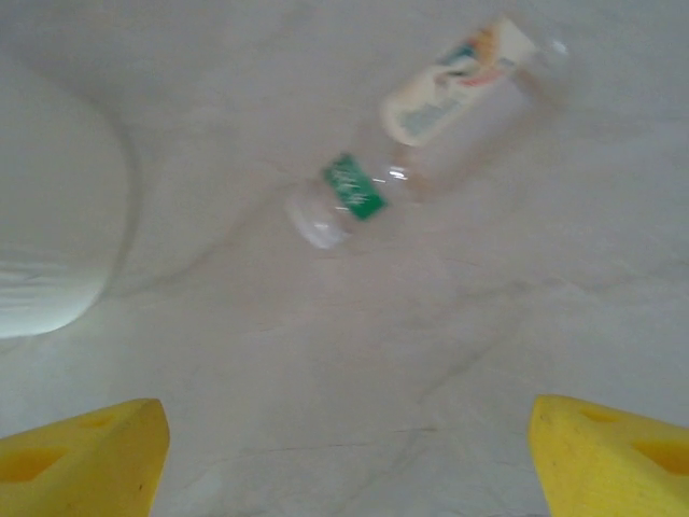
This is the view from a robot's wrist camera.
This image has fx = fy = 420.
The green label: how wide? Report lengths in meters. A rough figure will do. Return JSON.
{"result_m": 0.02}
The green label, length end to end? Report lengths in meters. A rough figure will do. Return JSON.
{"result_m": 0.04}
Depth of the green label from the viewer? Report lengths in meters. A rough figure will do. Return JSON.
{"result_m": 0.23}
